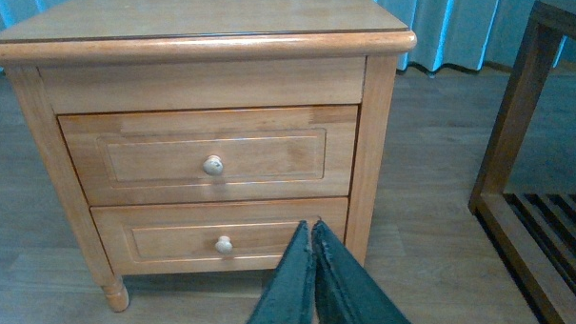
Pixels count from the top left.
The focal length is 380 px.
fingertips → the drawer at (212, 154)	15.9 inches
